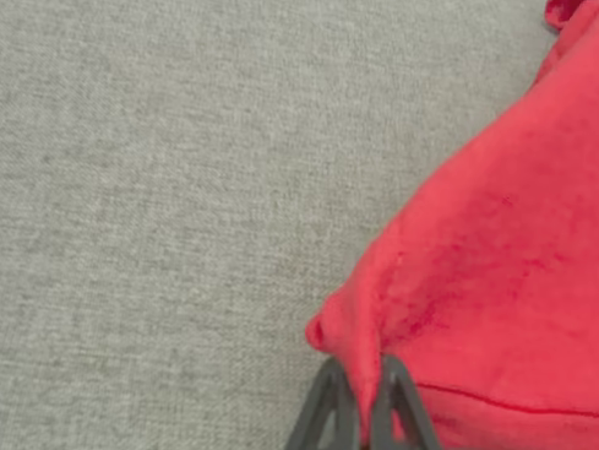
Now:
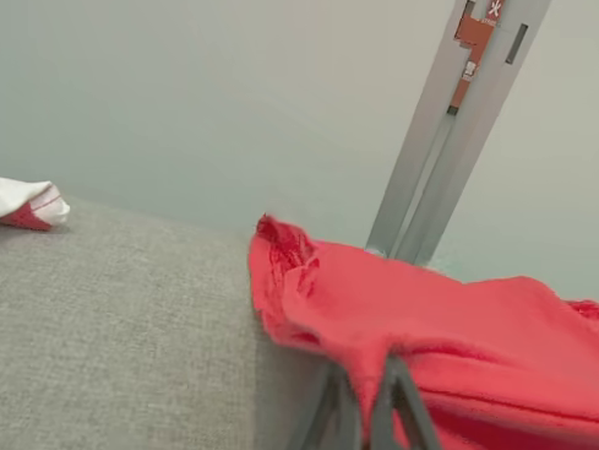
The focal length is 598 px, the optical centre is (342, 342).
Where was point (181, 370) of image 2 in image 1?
out of view
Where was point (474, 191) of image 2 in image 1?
out of view
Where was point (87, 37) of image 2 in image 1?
out of view
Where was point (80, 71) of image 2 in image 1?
out of view
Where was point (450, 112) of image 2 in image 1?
out of view
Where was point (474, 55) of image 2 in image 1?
out of view
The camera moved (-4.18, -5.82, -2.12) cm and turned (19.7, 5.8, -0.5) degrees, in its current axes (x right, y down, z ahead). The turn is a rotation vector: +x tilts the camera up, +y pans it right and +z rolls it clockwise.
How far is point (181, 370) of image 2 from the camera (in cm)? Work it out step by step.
Same point in image 1: out of view, so can't triangulate
Depth ≈ 21.6 cm
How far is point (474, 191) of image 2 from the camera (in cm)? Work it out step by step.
Same point in image 1: out of view, so can't triangulate
Depth ≈ 63.8 cm
